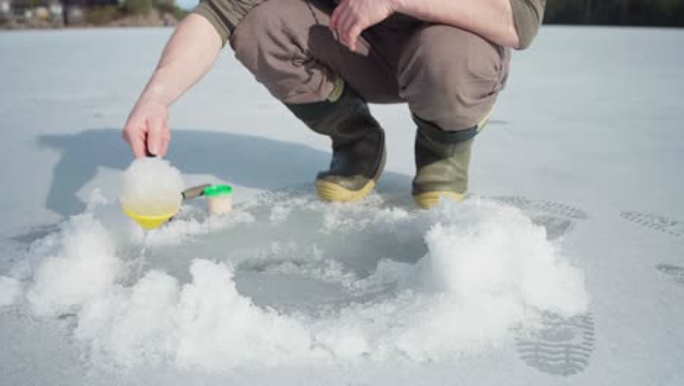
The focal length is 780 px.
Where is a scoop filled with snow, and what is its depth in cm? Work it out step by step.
Location: (151, 192)
Opposite edges: (148, 228), (154, 158)
Size in pixels = √((154 - 148)² + (228 - 158)²) = 70 px
True size ≈ 15.3 cm
Depth = focal length · true size / size in pixels = 780 · 15.3 / 70 = 170.5 cm
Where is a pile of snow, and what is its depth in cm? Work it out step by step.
Location: (373, 310)
Opposite edges: (27, 293), (579, 275)
Size in pixels = √((579 - 27)² + (293 - 275)²) = 552 px
True size ≈ 110.9 cm
Depth = focal length · true size / size in pixels = 780 · 110.9 / 552 = 156.7 cm
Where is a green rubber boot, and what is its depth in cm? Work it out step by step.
Location: (347, 145)
Opposite edges: (336, 84), (358, 199)
Size in pixels = √((358 - 336)² + (199 - 84)²) = 117 px
True size ≈ 33.6 cm
Depth = focal length · true size / size in pixels = 780 · 33.6 / 117 = 224.0 cm
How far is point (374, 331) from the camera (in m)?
1.484
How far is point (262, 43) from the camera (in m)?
2.013
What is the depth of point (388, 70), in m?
2.160
